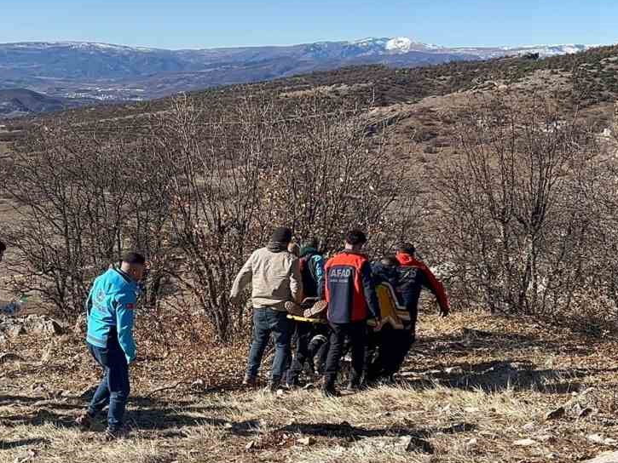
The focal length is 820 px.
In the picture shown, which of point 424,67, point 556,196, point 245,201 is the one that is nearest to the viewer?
point 245,201

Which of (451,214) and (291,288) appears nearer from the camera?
(291,288)

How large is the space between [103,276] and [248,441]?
70.5 inches

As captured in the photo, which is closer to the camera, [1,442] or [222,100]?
[1,442]

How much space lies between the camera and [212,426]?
6.92 meters

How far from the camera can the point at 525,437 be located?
6.21 meters

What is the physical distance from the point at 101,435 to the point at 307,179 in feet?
17.9

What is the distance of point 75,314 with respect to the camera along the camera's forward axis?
17.1 metres

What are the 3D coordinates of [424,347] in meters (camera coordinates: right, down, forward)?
(1.48, 1.52, 10.65)

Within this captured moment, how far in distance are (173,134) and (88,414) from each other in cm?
637

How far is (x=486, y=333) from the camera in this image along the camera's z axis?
11.2 metres

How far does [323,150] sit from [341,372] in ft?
11.5

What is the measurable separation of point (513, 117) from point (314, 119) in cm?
388

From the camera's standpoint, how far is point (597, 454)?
5706 millimetres

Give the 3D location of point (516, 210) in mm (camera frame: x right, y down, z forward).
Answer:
(3340, -317, 13566)

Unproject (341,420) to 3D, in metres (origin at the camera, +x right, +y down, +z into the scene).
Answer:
(0.28, 1.63, 6.97)

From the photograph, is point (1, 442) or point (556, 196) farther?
point (556, 196)

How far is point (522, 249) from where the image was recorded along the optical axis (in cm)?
1373

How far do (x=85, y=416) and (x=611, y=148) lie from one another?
28.5 feet

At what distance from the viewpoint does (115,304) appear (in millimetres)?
6301

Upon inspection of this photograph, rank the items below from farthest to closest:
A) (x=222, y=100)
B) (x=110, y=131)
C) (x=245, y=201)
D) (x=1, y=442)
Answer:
(x=110, y=131) > (x=222, y=100) > (x=245, y=201) > (x=1, y=442)

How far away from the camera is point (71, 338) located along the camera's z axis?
38.6 feet

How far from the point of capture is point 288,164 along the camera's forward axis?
1114 centimetres
